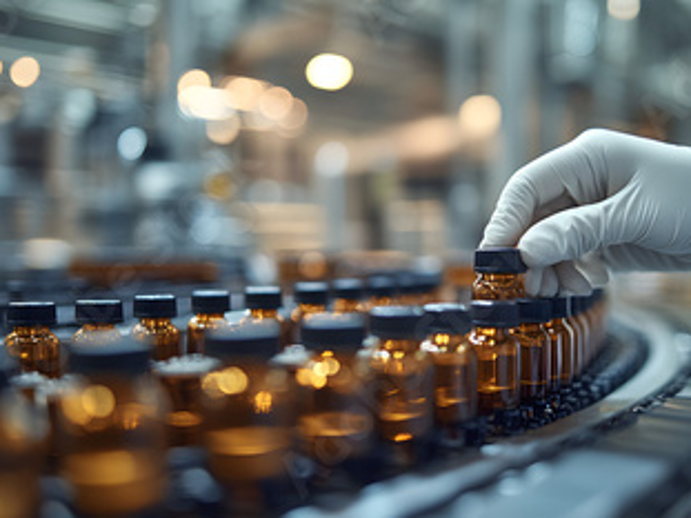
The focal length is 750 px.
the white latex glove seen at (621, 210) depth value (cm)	41.6
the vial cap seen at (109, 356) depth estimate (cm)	22.2
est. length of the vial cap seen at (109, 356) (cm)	2.4
